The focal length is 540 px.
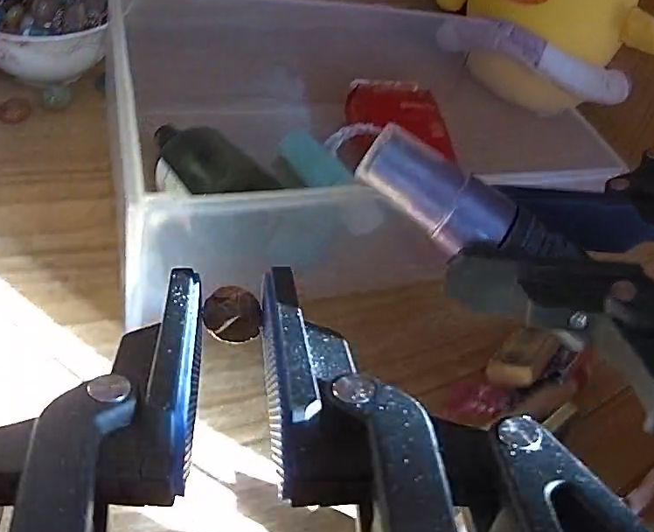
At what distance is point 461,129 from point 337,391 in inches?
12.85

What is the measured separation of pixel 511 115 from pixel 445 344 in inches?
7.45

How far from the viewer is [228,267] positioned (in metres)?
0.202

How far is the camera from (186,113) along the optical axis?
30.3 cm

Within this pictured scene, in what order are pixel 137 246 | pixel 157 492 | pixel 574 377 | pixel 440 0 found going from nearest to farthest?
pixel 157 492 → pixel 137 246 → pixel 574 377 → pixel 440 0

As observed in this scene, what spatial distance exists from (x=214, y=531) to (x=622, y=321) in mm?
145

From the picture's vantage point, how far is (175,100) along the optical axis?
1.000ft

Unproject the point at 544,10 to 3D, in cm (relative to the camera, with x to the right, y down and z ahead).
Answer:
(16.8, -17.6, 34.3)

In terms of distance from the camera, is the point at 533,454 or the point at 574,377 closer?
the point at 533,454

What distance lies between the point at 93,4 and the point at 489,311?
0.261 m

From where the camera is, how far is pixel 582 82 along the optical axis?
13.36 inches

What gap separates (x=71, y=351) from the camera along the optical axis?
198 millimetres

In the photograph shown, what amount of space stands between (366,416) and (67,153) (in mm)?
244

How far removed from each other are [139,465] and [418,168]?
0.342ft

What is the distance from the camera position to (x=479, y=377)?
24.6cm

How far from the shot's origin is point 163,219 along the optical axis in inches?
6.34

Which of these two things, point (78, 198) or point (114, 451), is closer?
point (114, 451)

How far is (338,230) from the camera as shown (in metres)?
0.204

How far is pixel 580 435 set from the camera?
0.238 m

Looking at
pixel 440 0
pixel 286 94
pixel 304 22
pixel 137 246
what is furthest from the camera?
pixel 440 0

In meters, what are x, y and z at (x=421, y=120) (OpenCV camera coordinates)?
(0.061, -0.088, 0.323)

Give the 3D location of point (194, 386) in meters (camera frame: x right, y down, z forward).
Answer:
(-0.022, 0.021, 0.090)

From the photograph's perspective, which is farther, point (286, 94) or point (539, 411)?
point (286, 94)
